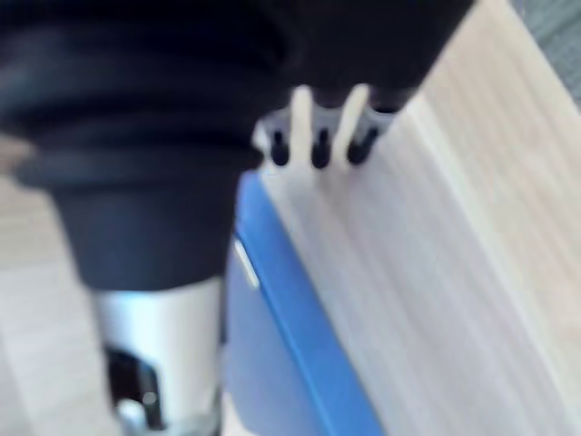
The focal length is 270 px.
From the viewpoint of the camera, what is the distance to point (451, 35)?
0.264ft

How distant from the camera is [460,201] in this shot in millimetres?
151

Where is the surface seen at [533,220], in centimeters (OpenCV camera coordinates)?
(14.0, -0.4, 15.1)

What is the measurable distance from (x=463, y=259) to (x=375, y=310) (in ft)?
0.180

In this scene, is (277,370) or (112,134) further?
(277,370)

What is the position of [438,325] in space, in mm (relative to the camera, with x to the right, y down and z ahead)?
(86, 54, 152)

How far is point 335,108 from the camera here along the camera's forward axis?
0.399 ft

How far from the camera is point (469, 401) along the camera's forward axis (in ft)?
0.490

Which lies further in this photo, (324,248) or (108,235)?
(324,248)

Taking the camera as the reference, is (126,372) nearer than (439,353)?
Yes

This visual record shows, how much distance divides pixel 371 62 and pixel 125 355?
0.347 ft

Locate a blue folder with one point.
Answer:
(292, 338)

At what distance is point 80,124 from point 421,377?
0.614 feet

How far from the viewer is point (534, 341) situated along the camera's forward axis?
0.149 metres

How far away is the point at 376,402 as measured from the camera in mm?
164

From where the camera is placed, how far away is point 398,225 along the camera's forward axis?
15.6 cm

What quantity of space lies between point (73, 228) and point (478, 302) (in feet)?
0.596

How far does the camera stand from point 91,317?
0.350 meters
